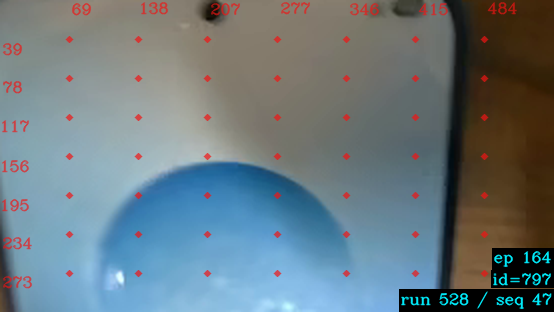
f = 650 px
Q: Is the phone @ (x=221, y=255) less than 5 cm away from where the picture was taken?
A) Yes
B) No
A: B) No
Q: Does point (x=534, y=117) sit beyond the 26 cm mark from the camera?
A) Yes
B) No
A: B) No
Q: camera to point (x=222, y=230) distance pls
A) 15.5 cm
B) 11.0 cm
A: B) 11.0 cm
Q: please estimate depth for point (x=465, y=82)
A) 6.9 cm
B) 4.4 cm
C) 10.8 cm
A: C) 10.8 cm
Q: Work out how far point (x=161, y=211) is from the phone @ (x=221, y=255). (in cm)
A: 1.3 cm
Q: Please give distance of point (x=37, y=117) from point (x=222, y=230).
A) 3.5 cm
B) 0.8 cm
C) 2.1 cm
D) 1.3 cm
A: A) 3.5 cm
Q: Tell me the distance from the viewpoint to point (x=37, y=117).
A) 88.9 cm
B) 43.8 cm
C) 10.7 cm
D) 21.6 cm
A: C) 10.7 cm
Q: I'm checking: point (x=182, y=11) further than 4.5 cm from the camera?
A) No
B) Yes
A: B) Yes
